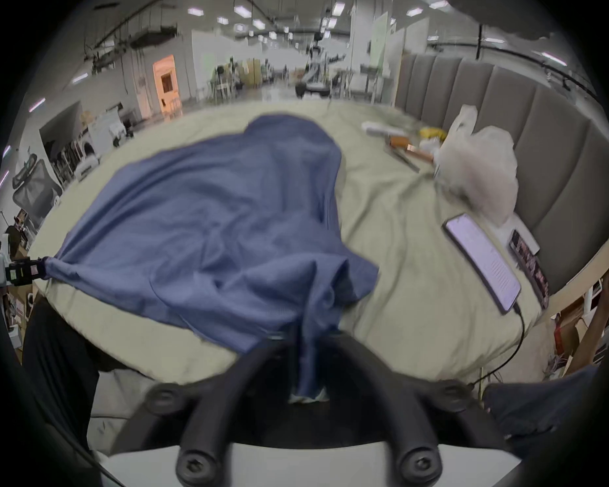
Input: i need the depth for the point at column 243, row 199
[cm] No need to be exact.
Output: 25
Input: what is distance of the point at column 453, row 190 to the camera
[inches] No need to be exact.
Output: 10
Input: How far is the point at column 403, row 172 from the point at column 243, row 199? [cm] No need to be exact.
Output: 28
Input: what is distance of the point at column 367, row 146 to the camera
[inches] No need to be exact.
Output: 14
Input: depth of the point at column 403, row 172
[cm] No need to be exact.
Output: 30
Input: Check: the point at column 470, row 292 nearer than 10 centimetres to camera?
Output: No.
